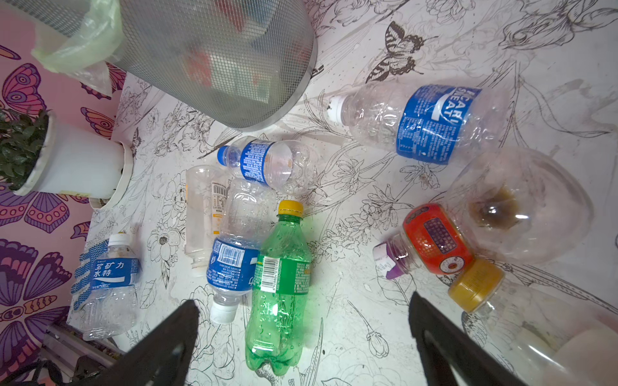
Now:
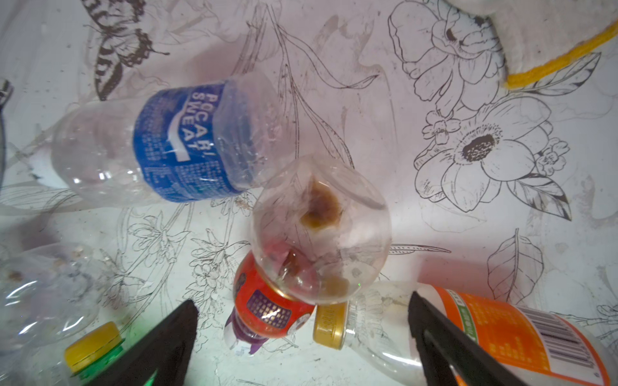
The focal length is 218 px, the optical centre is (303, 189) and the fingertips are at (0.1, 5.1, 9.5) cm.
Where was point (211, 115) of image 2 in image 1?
[471, 99]
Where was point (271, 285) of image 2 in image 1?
[451, 223]
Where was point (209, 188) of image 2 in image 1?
[436, 143]
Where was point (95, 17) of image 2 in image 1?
[388, 46]
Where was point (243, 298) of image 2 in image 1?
[421, 220]
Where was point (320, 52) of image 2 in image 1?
[551, 101]
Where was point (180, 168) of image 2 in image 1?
[430, 122]
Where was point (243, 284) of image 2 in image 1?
[422, 212]
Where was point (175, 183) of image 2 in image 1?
[417, 132]
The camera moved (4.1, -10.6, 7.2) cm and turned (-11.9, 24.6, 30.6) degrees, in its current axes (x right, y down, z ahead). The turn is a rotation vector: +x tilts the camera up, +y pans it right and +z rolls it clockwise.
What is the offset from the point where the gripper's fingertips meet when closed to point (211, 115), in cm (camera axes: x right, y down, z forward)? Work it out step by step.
In image 1: (471, 99)
Lens distortion: small
Corrected for the turn = (471, 99) rotated by (11.9, -24.6, -30.6) degrees = (296, 11)
Disparity in y = 11 − 115 = -104 px
Pixels from centre = 11 − 189 = -178 px
Depth = (focal length × move down − pixels from centre × move ahead) ÷ disparity = (218 × (-10.6) − (-178) × 7.2) ÷ (-104) = (-2310.8 − (-1281.6)) ÷ (-104) = -1029.2 ÷ (-104) = 9.9 cm
Right of the camera ≈ -4.2 cm
Down from the camera ≈ -3.1 cm
Offset = (right, down, depth) − fingertips = (-4.2, -3.1, 9.9) − (0.1, 5.1, 9.5) = (-4.3, -8.2, 0.4) cm
If I closed now, would that point be between the fingertips? no
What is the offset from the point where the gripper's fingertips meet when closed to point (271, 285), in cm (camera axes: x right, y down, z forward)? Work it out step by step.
In image 1: (451, 223)
Lens distortion: small
Corrected for the turn = (451, 223) rotated by (11.9, -24.6, -30.6) degrees = (331, 131)
Disparity in y = 131 − 285 = -154 px
Pixels from centre = 131 − 189 = -58 px
Depth = (focal length × move down − pixels from centre × move ahead) ÷ disparity = (218 × (-10.6) − (-58) × 7.2) ÷ (-154) = (-2310.8 − (-417.6)) ÷ (-154) = -1893.2 ÷ (-154) = 12.3 cm
Right of the camera ≈ -1.8 cm
Down from the camera ≈ 5.1 cm
Offset = (right, down, depth) − fingertips = (-1.8, 5.1, 12.3) − (0.1, 5.1, 9.5) = (-1.9, 0.0, 2.8) cm
If I closed now, would that point be between the fingertips? no
